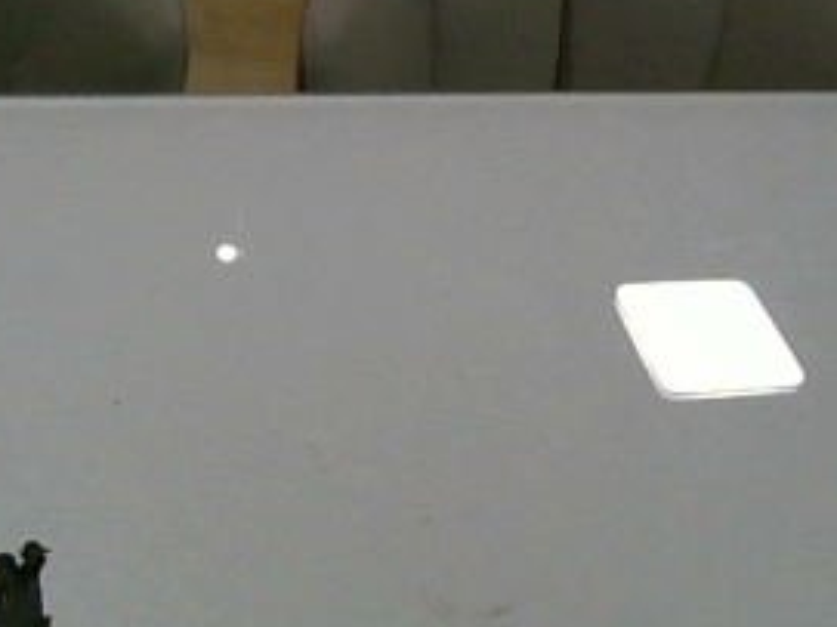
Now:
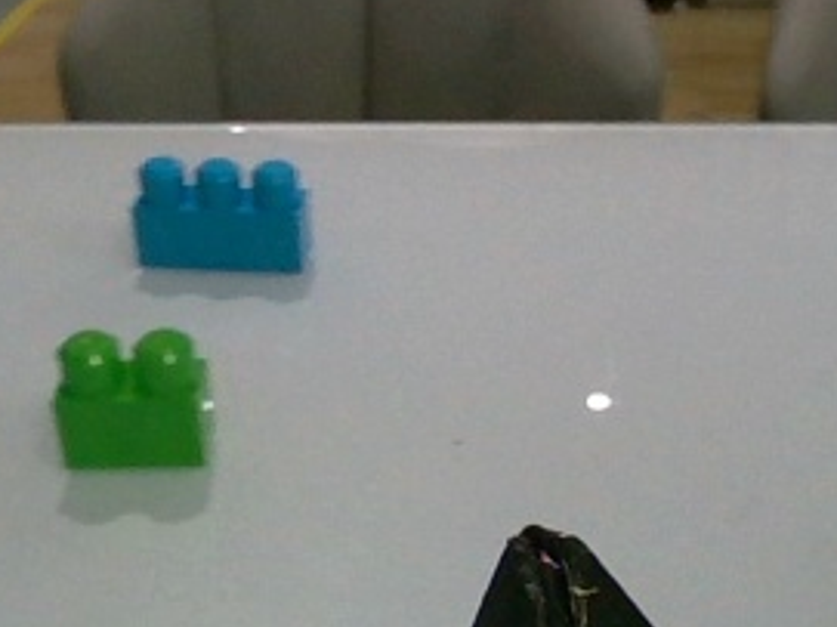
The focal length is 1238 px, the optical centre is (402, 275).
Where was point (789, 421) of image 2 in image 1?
[266, 515]
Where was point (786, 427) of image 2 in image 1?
[262, 523]
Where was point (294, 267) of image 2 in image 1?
out of view
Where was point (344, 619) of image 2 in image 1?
out of view
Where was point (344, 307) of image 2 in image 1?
out of view
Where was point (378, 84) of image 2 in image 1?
out of view
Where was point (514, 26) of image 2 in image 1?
out of view
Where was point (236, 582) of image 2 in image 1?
out of view
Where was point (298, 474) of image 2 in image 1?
out of view
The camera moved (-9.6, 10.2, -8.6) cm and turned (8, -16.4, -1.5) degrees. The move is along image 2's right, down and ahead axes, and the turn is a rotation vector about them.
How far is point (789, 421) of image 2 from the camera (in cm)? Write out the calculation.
Match in image 1: (266, 515)
Lens distortion: small
Without the rotation = (266, 515) rotated by (-8, 16.4, 1.5) degrees = (616, 706)
Parallax in y = 706 - 421 = 285 px
Pixels from centre = 706 - 275 = 431 px
Depth = (focal length · move down - pixels from centre · move ahead) / parallax = (1238 · 10.2 - 431 · (-8.6)) / 285 = (12627.6 - (-3706.6)) / 285 = 16334.2 / 285 = 57.3 cm
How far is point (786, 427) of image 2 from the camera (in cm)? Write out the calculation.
Match in image 1: (262, 523)
Lens distortion: small
Without the rotation = (262, 523) rotated by (-8, 16.4, 1.5) degrees = (612, 714)
Parallax in y = 714 - 427 = 287 px
Pixels from centre = 714 - 275 = 439 px
Depth = (focal length · move down - pixels from centre · move ahead) / parallax = (1238 · 10.2 - 439 · (-8.6)) / 287 = (12627.6 - (-3775.4)) / 287 = 16403 / 287 = 57.2 cm
